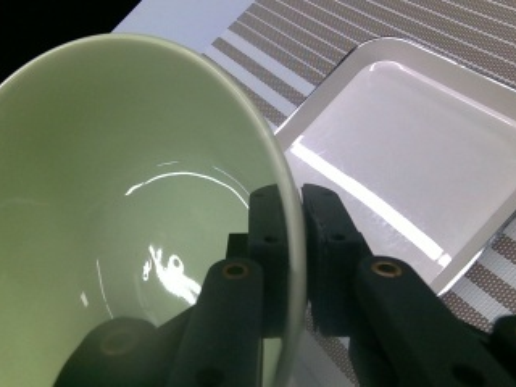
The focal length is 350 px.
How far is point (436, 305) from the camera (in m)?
0.06
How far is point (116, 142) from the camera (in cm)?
17.4
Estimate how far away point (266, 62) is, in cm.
31.1
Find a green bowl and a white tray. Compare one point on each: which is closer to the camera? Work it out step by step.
Green bowl: at (115, 152), depth ~ 17.7 cm
White tray: at (436, 149), depth ~ 23.3 cm
Depths: 17.7 < 23.3
Answer: green bowl
